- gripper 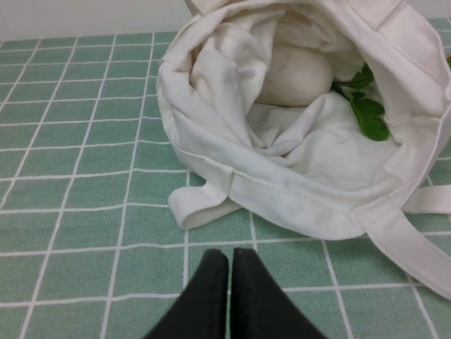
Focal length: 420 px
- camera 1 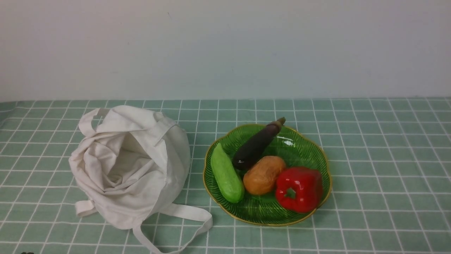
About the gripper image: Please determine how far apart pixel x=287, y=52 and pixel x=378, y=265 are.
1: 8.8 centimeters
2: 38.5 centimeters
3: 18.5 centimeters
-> 3
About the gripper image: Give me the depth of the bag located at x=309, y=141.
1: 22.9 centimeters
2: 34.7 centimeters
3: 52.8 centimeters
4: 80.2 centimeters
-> 2
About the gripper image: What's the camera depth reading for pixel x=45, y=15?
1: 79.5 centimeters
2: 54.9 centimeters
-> 2
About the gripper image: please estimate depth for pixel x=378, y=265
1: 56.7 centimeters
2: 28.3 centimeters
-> 2
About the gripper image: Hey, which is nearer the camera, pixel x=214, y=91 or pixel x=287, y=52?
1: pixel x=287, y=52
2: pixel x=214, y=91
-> 2
